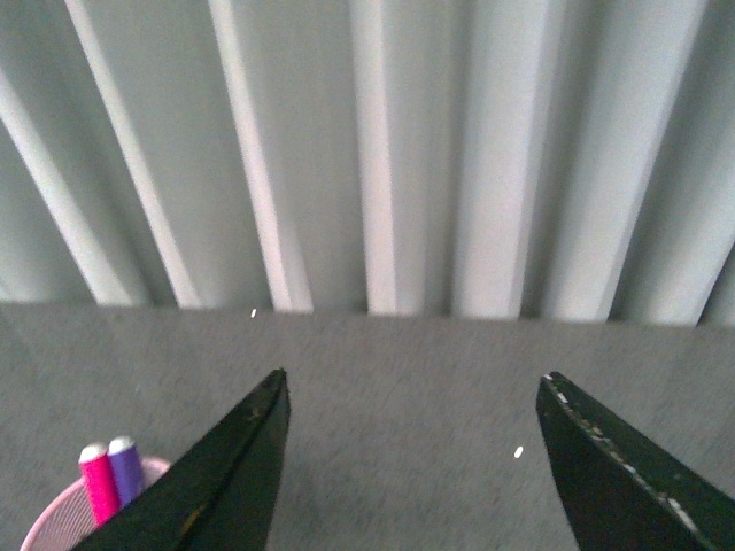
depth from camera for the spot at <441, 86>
44.3 centimetres.
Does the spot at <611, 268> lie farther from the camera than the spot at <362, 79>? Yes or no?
Yes.
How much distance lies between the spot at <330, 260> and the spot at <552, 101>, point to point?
30.0 centimetres.
